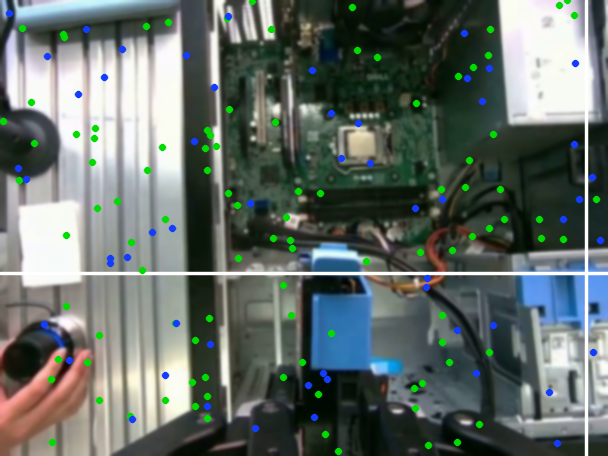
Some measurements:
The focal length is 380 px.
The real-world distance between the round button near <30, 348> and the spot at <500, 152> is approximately 54.0 centimeters.
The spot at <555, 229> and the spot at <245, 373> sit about 37.1 centimeters from each other.
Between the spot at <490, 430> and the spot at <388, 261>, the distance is 28.2 centimeters.
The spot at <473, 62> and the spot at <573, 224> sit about 18.5 centimeters from each other.
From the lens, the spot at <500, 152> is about 40.1 centimeters away.
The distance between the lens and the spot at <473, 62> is 36.2 centimeters.
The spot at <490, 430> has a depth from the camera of 9.9 centimeters.
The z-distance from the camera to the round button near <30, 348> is 39.4 centimeters.
